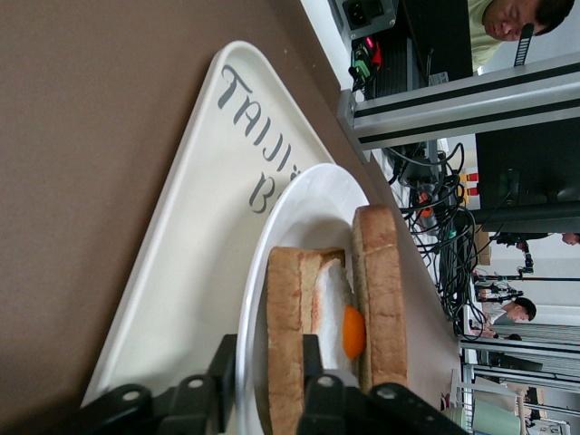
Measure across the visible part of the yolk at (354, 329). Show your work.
True span ≈ 3.2 cm
Opposite edges: (354, 306), (354, 360)
Apparent span = 360 - 306 = 54 px
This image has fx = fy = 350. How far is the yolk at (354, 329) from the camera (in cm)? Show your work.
Depth = focal length · true span / apparent span = 350 · 3.2 / 54 = 20.7 cm
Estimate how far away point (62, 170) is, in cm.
12.1
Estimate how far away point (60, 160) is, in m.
0.12
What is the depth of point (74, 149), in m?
0.12
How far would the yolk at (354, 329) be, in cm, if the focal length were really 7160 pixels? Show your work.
Depth = focal length · true span / apparent span = 7160 · 3.2 / 54 = 424.3 cm
